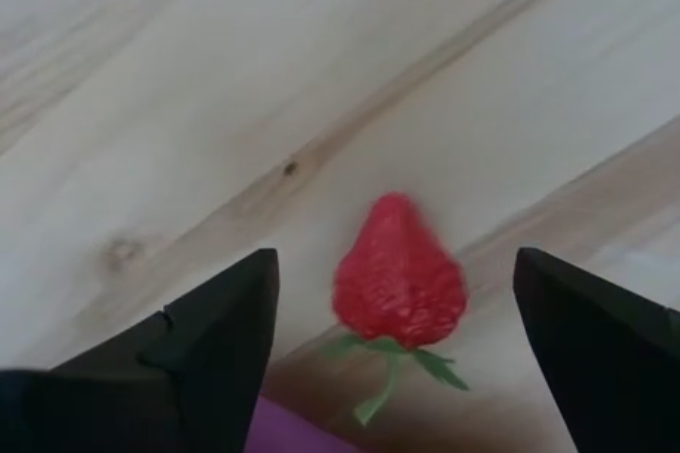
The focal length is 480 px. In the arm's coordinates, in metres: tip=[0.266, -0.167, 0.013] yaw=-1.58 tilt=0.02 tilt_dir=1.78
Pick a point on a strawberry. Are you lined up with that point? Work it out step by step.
Strawberry: pixel (397, 275)
Going straight down, the gripper lands at: (401, 274)
Error right in the picture ≈ -0.001 m
Error up in the picture ≈ 0.002 m
Picture right, in the arm's axes = (cos(yaw), sin(yaw)) = (cos(-1.58), sin(-1.58)) = (-0.009, -1.000)
Picture up, in the arm's axes = (-sin(yaw), cos(yaw)) = (1.000, -0.009)
Move = error right × picture right + error up × picture up = -0.001 × (-0.009, -1.000) + 0.002 × (1.000, -0.009) = (0.002, 0.001) m
Goal = tip + move = (0.266, -0.167) + (0.002, 0.001) = (0.268, -0.166) m
Distance to move = √(0.002² + 0.001²) = 0.002 m
Lined up (within 0.02 m)? 0.002 < 0.02, so yes
